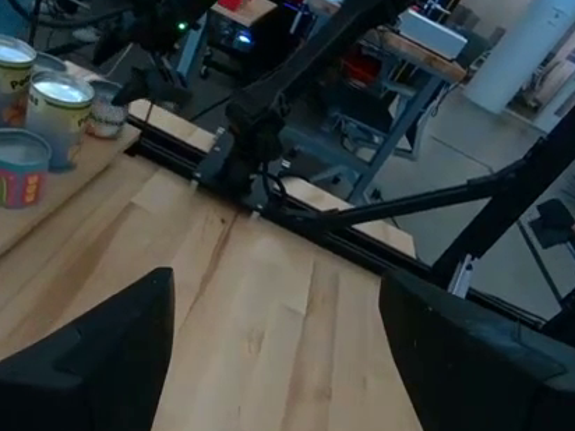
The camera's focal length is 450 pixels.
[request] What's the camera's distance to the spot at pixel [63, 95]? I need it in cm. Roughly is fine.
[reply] Approx. 47 centimeters
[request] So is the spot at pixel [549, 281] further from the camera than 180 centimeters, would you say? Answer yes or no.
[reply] Yes
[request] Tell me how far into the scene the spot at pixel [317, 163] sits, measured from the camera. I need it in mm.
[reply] Approx. 2869 millimeters
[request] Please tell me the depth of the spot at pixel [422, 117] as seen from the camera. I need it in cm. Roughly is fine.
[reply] Approx. 271 centimeters
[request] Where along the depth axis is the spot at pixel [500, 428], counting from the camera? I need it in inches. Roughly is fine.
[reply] Approx. 3 inches
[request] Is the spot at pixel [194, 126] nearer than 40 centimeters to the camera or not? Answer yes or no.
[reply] No
